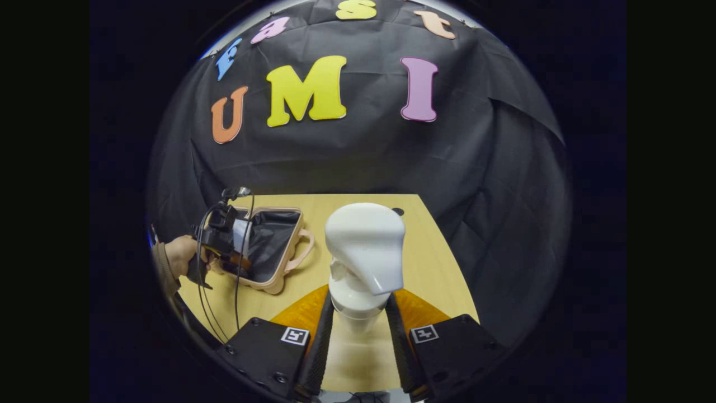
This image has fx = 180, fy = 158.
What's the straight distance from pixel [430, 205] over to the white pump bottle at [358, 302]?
Just about 93.0 cm.
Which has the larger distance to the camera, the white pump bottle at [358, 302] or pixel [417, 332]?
Probably the white pump bottle at [358, 302].
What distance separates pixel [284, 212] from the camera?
Maybe 61.3 cm.
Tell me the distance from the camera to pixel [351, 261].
Somewhere near 7.6 cm.
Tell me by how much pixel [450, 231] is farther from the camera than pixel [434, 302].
That's about 67.4 cm.
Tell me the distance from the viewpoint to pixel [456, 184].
That's 85.3 cm.
